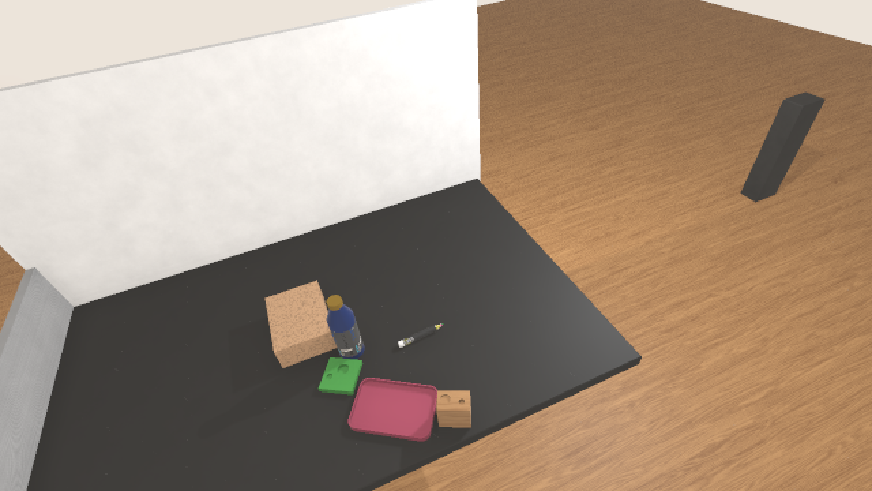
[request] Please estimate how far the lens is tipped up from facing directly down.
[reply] ~48 deg
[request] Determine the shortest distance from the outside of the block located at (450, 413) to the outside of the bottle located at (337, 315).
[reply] ~217 millimetres
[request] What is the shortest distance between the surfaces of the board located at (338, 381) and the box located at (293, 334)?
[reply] ~26 millimetres
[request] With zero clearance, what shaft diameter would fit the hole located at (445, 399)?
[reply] ~19 millimetres
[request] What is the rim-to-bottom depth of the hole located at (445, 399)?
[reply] ~4 millimetres
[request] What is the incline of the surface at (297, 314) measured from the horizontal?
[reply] ~0 deg
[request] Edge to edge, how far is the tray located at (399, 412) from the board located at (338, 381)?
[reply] ~13 millimetres
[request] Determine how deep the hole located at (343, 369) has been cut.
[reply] ~10 millimetres
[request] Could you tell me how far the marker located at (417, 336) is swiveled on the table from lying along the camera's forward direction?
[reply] ~67 deg
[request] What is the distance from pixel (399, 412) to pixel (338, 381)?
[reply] ~149 millimetres
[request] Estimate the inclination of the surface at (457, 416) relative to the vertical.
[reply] ~1 deg
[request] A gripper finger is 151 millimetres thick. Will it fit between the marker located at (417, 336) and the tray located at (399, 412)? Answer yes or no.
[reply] no
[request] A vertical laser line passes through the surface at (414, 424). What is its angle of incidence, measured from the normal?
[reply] ~0 deg
